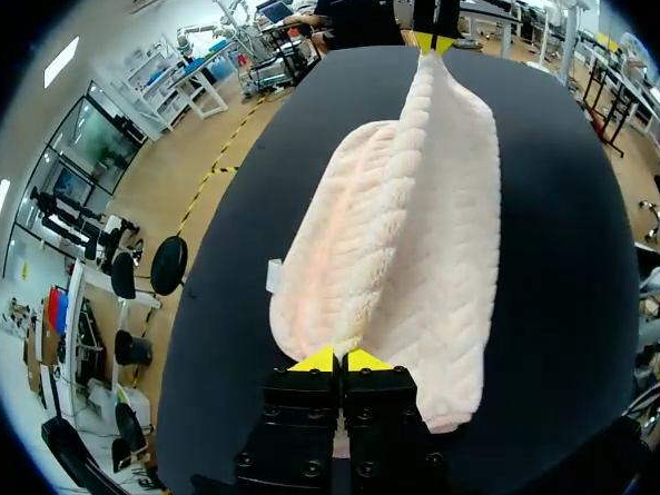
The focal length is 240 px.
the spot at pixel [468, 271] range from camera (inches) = 6.1
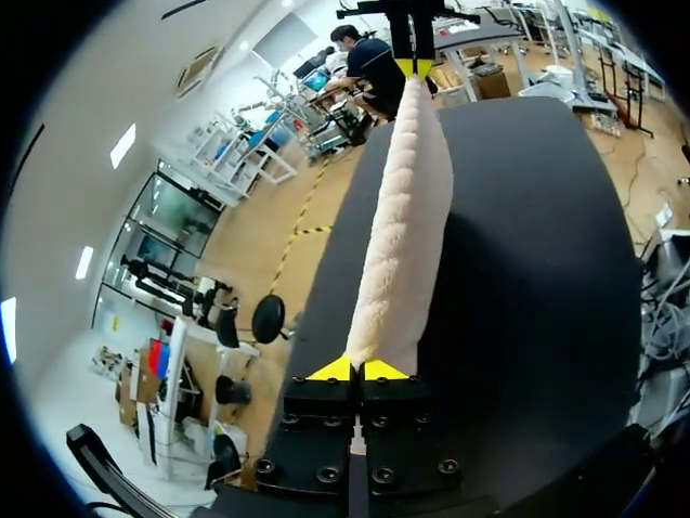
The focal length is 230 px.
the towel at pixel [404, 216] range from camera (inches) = 4.5
